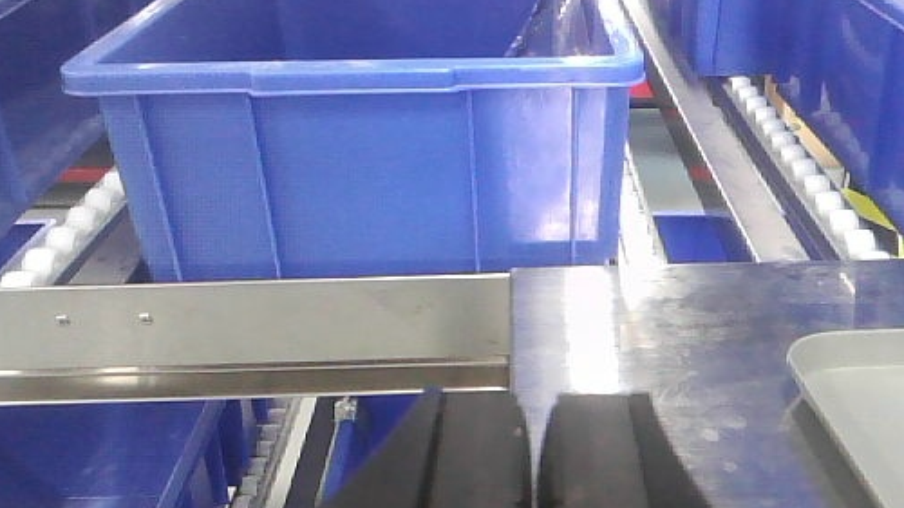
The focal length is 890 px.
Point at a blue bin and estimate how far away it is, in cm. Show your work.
Pixel: (320, 111)
Opposite edges: (104, 110), (627, 97)
Apparent size = √((627 − 104)² + (110 − 97)²) = 523 px
Actual size ≈ 31.9 cm
Depth = focal length × actual size / apparent size = 890 × 31.9 / 523 = 54.3 cm
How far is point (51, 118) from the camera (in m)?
0.762
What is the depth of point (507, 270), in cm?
61.0
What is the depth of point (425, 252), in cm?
60.0
